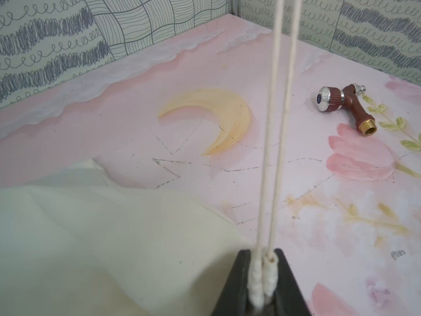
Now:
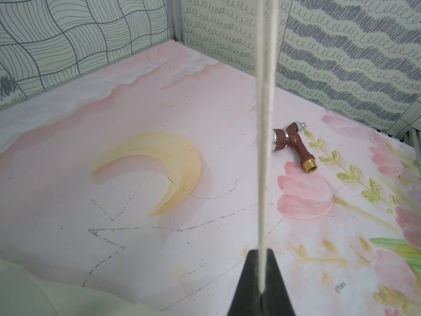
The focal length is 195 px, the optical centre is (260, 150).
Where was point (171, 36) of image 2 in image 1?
[229, 12]
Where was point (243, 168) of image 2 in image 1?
[291, 125]
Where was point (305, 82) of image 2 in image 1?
[367, 48]
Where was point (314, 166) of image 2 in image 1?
[373, 127]
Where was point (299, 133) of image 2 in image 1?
[357, 95]
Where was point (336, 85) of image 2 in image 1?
[407, 48]
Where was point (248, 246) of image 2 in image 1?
[292, 196]
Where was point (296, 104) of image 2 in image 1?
[354, 70]
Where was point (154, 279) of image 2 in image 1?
[202, 206]
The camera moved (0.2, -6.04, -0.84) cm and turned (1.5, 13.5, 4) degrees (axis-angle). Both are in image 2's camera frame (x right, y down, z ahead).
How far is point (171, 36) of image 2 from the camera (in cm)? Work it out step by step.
Match in image 1: (229, 12)
Lens distortion: small, but non-square pixels can throw off triangulation
Depth by eye ≈ 62.0 cm
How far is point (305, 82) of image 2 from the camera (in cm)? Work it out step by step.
Match in image 1: (367, 48)
Lens distortion: small, but non-square pixels can throw off triangulation
Depth by eye ≈ 56.2 cm
